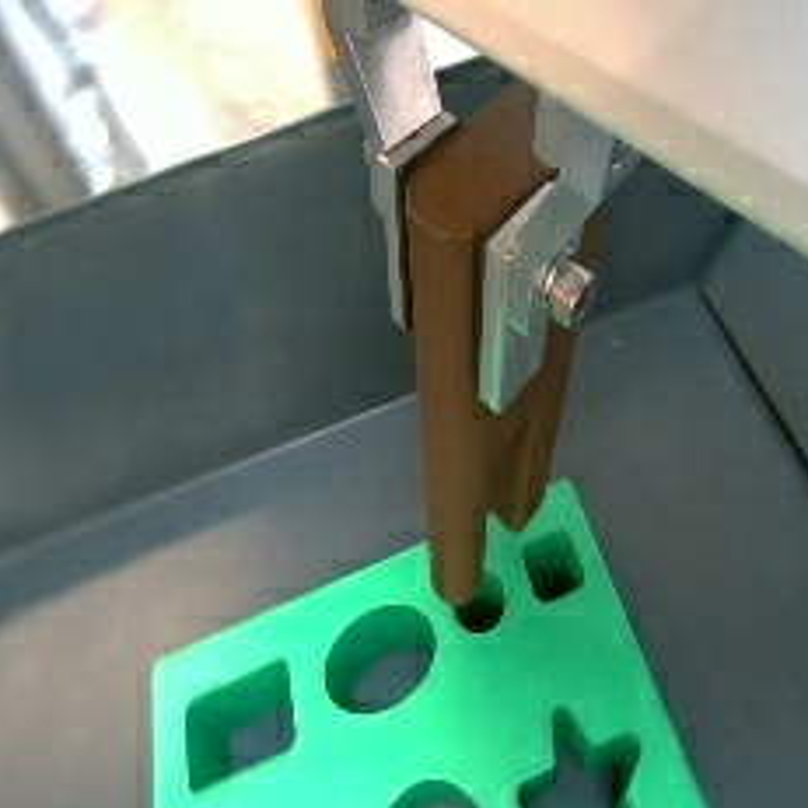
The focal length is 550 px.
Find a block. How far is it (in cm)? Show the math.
Pixel: (348, 736)
Edge pixels: (152, 687), (655, 687)
Apparent size = 655 - 152 = 503 px
True size: about 24.1 cm
Distance from the camera = focal length * true size / apparent size = 550 * 24.1 / 503 = 26.4 cm
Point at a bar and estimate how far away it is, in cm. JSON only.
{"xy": [473, 386], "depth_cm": 14.4}
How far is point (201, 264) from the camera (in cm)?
31.2
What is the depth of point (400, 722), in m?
0.25
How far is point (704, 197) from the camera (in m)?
0.36
